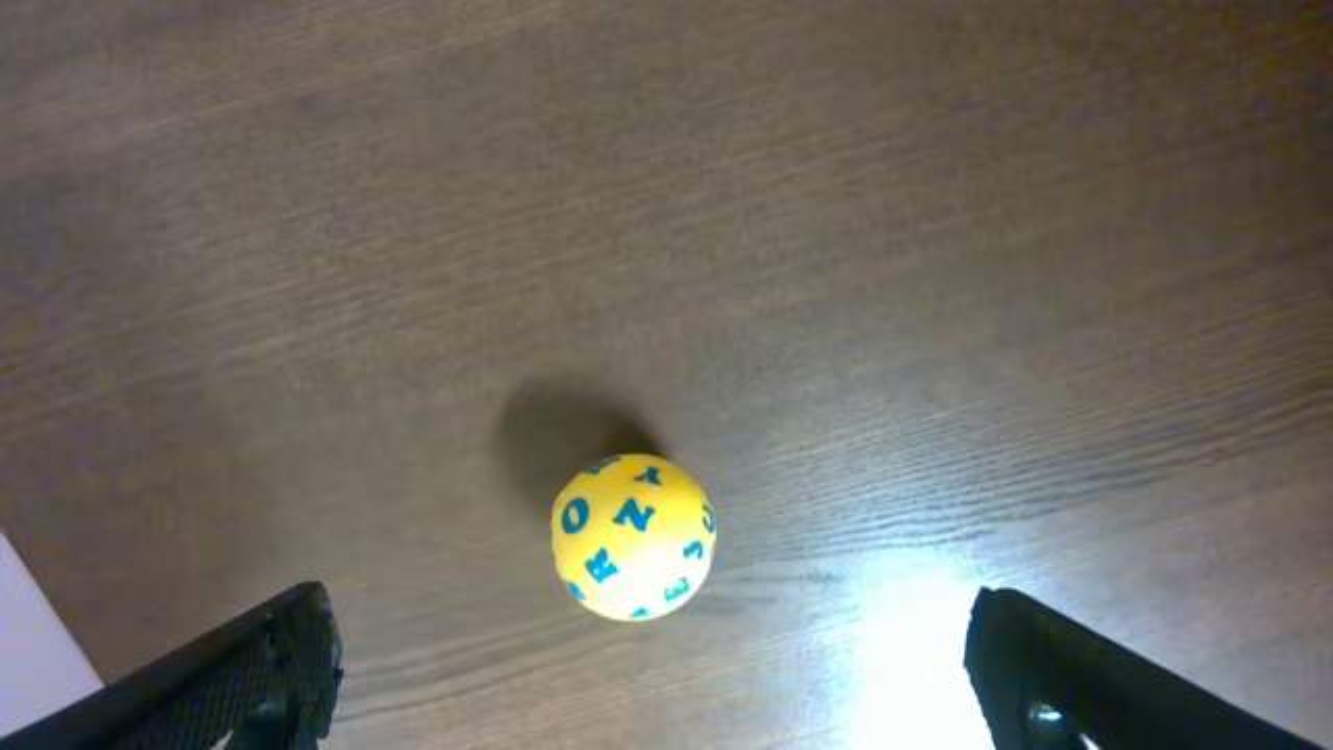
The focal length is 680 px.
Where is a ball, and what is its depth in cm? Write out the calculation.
Position in the image: (632, 536)
Edge pixels: (633, 455), (633, 621)
Size in pixels = 621 − 455 = 166 px
Real size ≈ 6.2 cm
Depth = focal length × real size ÷ size in pixels = 680 × 6.2 ÷ 166 = 25.4 cm
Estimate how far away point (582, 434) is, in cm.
30.3
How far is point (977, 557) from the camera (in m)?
0.32
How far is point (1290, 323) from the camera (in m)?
0.32
